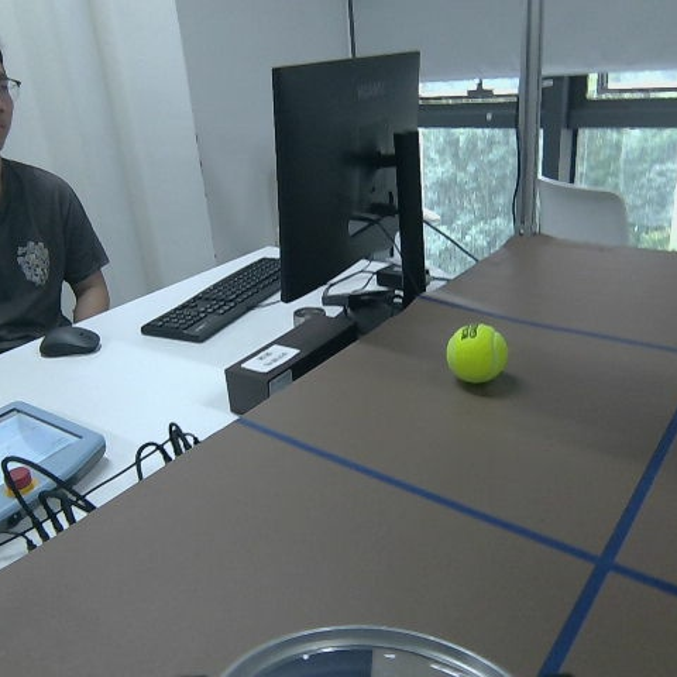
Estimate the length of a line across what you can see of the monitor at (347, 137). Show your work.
Real size ~ 31.3 cm
Endpoints: (345, 60), (351, 265)
Size in pixels = sqrt((351 - 345)**2 + (265 - 60)**2) = 205 px
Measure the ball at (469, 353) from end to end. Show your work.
Real size ~ 6.8 cm
Endpoints: (446, 353), (507, 353)
Size in pixels = 507 - 446 = 61 px
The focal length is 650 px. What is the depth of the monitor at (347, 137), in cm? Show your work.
Distance from the camera = focal length * real size / size in pixels = 650 * 31.3 / 205 = 99.2 cm
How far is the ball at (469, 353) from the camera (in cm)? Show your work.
Distance from the camera = focal length * real size / size in pixels = 650 * 6.8 / 61 = 72.5 cm
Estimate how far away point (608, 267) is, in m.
1.074
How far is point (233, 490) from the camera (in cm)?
61.1
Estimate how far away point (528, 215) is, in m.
1.245
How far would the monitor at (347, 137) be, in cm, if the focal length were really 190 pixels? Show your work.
Distance from the camera = focal length * real size / size in pixels = 190 * 31.3 / 205 = 29.0 cm
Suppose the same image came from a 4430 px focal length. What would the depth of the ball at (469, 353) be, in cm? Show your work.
Distance from the camera = focal length * real size / size in pixels = 4430 * 6.8 / 61 = 493.8 cm
